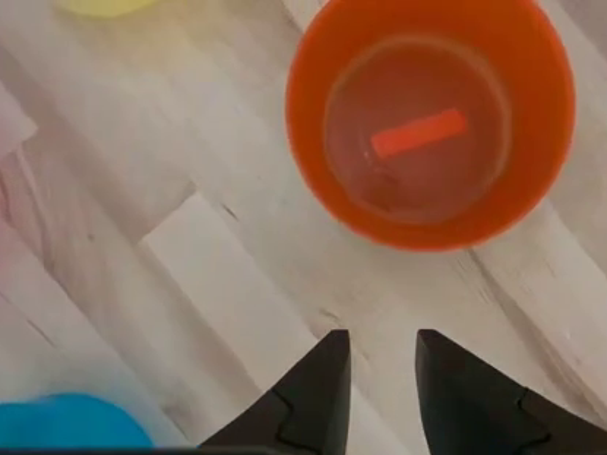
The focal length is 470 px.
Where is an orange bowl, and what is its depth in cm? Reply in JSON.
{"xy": [430, 141], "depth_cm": 23.9}
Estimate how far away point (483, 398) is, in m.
0.07
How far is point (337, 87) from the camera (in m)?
0.23
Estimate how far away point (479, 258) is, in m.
0.25
